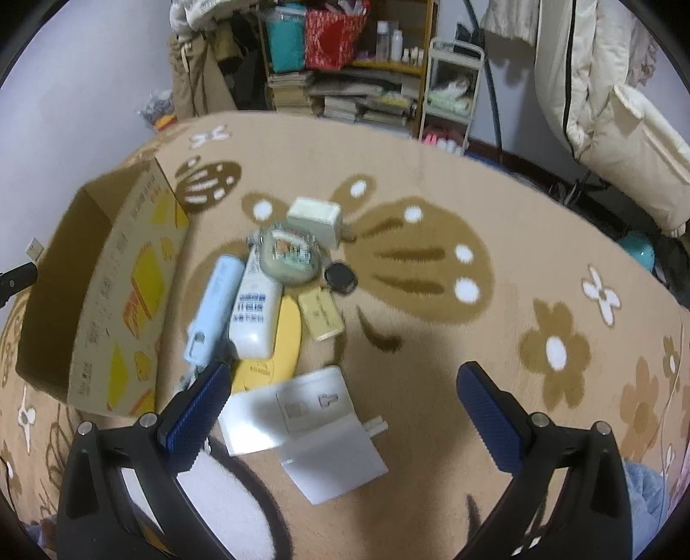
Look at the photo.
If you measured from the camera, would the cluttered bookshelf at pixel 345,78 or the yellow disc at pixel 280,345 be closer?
The yellow disc is nearer.

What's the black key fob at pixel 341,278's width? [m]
About 0.027 metres.

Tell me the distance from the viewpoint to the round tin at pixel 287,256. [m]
About 0.227 metres from the camera.

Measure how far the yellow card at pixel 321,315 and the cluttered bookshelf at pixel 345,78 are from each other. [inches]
The distance is about 43.9 inches.

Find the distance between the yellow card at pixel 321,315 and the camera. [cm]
23.7 centimetres, roughly.

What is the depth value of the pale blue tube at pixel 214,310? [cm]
That's 21.7 centimetres.

